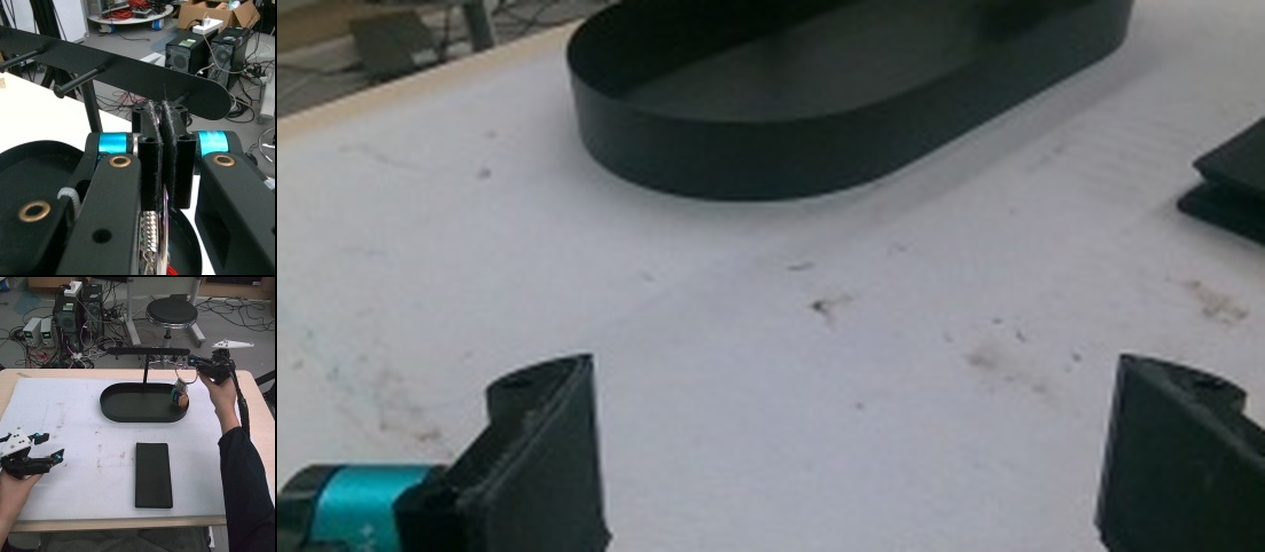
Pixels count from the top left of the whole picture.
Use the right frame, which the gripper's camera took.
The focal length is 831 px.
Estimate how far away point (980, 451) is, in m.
0.204
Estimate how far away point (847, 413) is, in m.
0.215
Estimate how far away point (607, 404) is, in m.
0.221
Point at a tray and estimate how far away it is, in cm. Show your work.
Pixel: (774, 77)
Edges: (568, 74), (1072, 74)
Size in pixels = 1072 − 568 = 504 px
Real size ≈ 21.2 cm
Distance from the camera = focal length × real size ÷ size in pixels = 831 × 21.2 ÷ 504 = 35.0 cm
